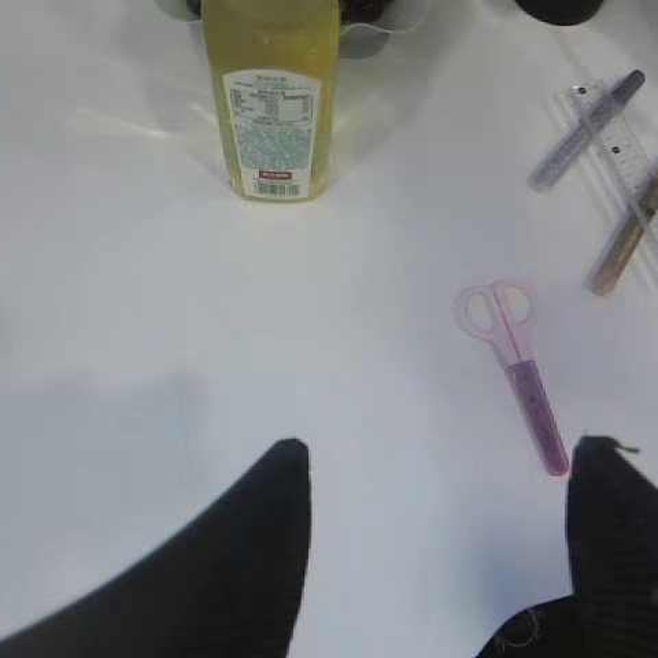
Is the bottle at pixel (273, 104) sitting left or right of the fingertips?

left

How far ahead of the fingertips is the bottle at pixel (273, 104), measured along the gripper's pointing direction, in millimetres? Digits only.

236

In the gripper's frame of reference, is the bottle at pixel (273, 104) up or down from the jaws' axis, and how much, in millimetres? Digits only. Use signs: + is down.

-47

